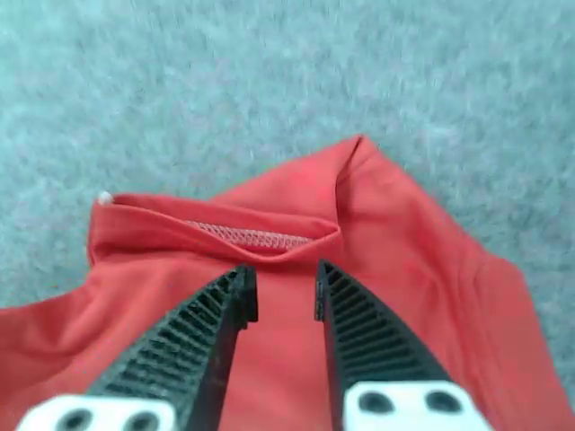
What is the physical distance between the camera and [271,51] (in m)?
0.211

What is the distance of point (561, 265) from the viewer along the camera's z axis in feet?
0.579

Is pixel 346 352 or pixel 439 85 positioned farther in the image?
pixel 439 85

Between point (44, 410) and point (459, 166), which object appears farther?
point (459, 166)

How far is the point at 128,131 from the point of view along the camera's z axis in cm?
21.4

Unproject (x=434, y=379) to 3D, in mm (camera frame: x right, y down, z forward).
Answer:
(31, 35, 84)

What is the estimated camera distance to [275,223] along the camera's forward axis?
0.172 m

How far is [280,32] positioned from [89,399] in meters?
0.190

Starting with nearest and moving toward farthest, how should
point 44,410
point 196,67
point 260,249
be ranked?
point 44,410, point 260,249, point 196,67

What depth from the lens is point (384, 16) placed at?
206mm

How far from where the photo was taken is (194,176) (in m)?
0.205

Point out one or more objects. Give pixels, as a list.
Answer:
- ribbed collar (252,238)

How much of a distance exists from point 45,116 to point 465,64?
217 millimetres

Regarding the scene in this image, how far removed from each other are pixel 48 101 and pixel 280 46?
12.9cm

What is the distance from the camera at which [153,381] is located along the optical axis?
0.271 feet

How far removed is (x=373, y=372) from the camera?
3.41 inches

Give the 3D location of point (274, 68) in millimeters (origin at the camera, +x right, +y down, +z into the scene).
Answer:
(-4, -73, 209)

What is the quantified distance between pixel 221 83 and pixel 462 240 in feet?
0.455
